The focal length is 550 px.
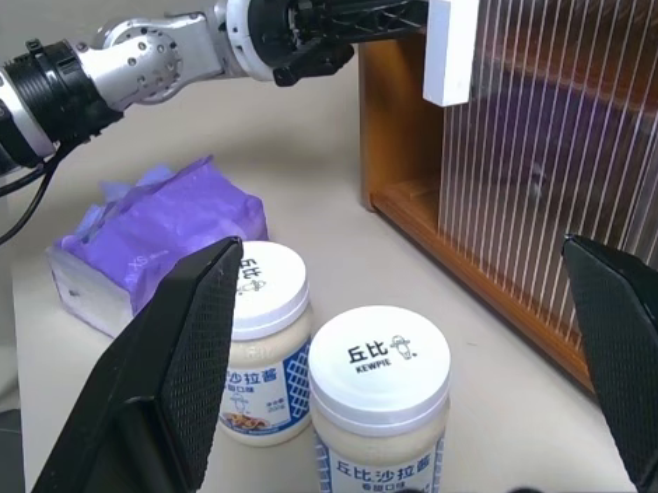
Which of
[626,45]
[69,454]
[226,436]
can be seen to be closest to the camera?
[69,454]

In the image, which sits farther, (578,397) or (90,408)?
(578,397)

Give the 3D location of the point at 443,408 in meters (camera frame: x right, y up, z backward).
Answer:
(0.044, -0.061, -0.211)

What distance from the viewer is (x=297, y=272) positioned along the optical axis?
25.8 cm

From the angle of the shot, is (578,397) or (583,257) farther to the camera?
(578,397)

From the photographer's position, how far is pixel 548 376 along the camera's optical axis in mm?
309

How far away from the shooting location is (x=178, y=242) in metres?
0.336

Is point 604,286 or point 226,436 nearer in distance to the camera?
point 604,286

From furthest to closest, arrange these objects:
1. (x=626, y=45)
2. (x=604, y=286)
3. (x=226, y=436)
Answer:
(x=226, y=436) > (x=626, y=45) > (x=604, y=286)

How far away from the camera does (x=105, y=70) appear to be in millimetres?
331

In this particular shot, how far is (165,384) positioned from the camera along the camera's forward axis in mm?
72

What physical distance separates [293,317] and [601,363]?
171 mm

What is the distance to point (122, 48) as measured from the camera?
0.334 m

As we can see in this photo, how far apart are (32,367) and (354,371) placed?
0.228 m

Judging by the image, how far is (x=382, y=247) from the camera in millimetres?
415

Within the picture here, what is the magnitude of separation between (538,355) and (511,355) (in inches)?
0.62

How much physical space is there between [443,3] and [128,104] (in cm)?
20.3

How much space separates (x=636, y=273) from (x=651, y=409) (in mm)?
22

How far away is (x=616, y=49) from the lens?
8.54 inches

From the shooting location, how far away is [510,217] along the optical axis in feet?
1.003

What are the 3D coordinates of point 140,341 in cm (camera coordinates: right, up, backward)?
(-2.6, -1.3, -7.7)

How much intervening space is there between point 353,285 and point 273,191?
139 millimetres

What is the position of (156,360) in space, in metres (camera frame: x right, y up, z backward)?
(-0.022, -0.015, -0.074)
